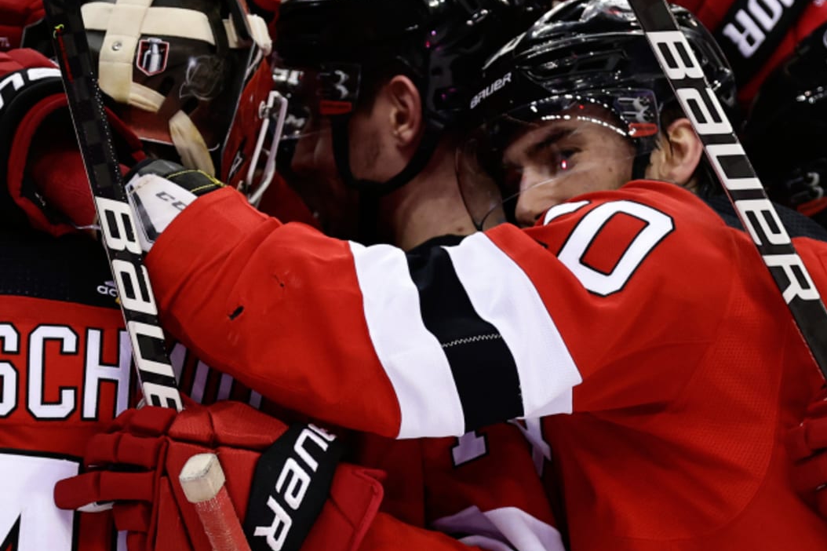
Input: which is deeper the black hockey helmet at <587, 78> or the red hockey glove at <260, 490>
Output: the black hockey helmet
